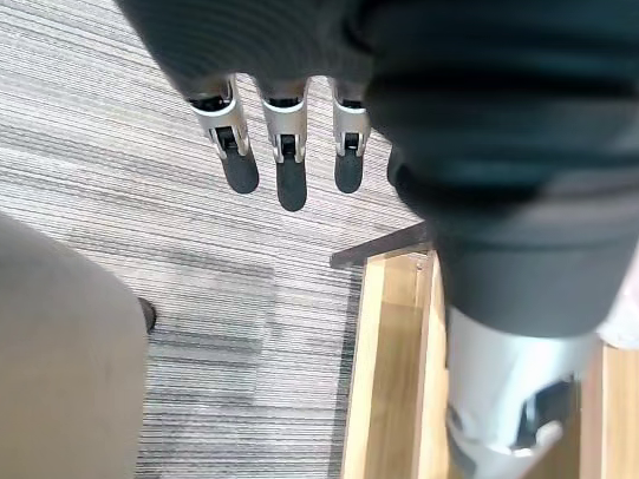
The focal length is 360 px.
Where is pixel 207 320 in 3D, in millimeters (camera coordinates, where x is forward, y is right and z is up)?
(520, -165, -119)

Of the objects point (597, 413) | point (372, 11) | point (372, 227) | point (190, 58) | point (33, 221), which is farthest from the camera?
point (372, 227)

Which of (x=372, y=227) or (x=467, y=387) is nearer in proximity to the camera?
(x=467, y=387)

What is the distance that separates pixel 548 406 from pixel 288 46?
89mm

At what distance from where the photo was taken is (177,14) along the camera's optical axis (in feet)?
0.237

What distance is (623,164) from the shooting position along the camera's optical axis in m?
0.050

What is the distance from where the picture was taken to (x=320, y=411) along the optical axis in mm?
554

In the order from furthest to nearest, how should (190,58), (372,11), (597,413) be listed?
1. (597,413)
2. (190,58)
3. (372,11)

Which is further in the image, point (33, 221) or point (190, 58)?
point (33, 221)

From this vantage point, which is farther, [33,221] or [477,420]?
[33,221]

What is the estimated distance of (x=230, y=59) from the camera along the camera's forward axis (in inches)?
3.33

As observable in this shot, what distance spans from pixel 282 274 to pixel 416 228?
26.7 cm

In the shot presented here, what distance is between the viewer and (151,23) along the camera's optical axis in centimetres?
7.6

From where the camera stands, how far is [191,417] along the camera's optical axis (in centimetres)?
49.5

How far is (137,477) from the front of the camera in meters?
0.465

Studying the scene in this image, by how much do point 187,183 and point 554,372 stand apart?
1.792 ft

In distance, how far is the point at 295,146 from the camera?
0.153 m

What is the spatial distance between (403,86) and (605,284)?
0.149ft

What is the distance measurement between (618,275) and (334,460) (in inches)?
23.74

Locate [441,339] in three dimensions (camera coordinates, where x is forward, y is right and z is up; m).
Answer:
(0.343, 0.119, -0.098)

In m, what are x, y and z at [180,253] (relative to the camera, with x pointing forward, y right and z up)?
(0.523, -0.205, -0.020)

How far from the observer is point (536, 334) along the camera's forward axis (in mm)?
62

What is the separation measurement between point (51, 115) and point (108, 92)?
80 millimetres
